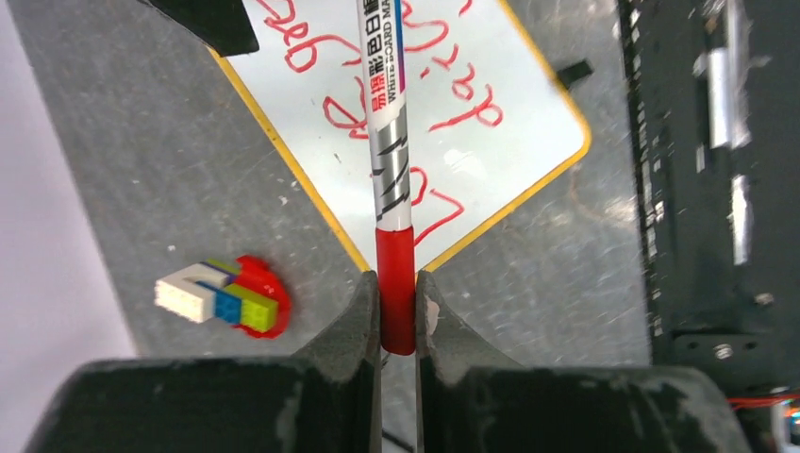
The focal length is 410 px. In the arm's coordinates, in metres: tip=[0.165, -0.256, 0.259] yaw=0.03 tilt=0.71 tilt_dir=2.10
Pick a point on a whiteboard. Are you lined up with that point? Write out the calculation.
Whiteboard: at (498, 131)
Going straight down, the gripper lands at: (487, 199)
Offset right in the picture ≈ 0.001 m
Offset up in the picture ≈ 0.044 m
Picture right, in the arm's axes = (cos(yaw), sin(yaw)) = (cos(0.03), sin(0.03)) = (1.000, 0.030)
Picture up, in the arm's axes = (-sin(yaw), cos(yaw)) = (-0.030, 1.000)
Move = offset right × picture right + offset up × picture up = 0.001 × (1.000, 0.030) + 0.044 × (-0.030, 1.000) = (0.000, 0.044) m
Target = tip + move = (0.165, -0.256) + (0.000, 0.044) = (0.165, -0.212) m
Length of the move = √(0.000² + 0.044²) = 0.044 m
Lined up (within 0.02 m)? 0.044 ≥ 0.02, so no
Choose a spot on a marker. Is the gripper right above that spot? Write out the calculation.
Marker: at (395, 294)
Going straight down, the gripper lands at: (487, 199)
Offset right in the picture ≈ 0.012 m, after correcting for the viewing angle (in raw pixels, the point is left of the landing spot)
Offset up in the picture ≈ 0.009 m, after correcting for the viewing angle (in raw pixels, the point is below the landing spot)
Picture right, in the arm's axes = (cos(yaw), sin(yaw)) = (cos(0.03), sin(0.03)) = (1.000, 0.030)
Picture up, in the arm's axes = (-sin(yaw), cos(yaw)) = (-0.030, 1.000)
Move = offset right × picture right + offset up × picture up = 0.012 × (1.000, 0.030) + 0.009 × (-0.030, 1.000) = (0.012, 0.009) m
Target = tip + move = (0.165, -0.256) + (0.012, 0.009) = (0.177, -0.247) m
Length of the move = √(0.012² + 0.009²) = 0.015 m
Lined up (within 0.02 m)? 0.015 < 0.02, so yes
